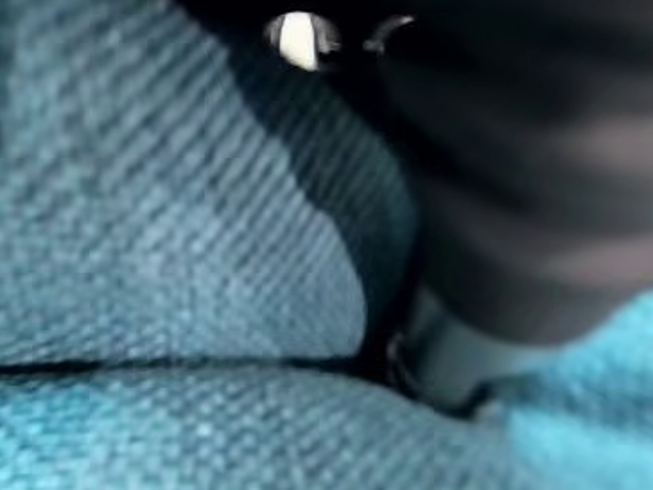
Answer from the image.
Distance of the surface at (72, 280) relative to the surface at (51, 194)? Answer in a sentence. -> The distance from the surface at (51, 194) to the surface at (72, 280) is 0.4 inches.
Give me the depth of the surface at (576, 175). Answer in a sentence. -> The surface at (576, 175) is at a depth of 2.3 inches.
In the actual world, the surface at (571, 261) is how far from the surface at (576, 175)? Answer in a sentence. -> The straight-line distance between the surface at (571, 261) and the surface at (576, 175) is 0.5 inches.
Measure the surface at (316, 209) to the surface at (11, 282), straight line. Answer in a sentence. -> The distance of the surface at (316, 209) from the surface at (11, 282) is about 1.4 inches.
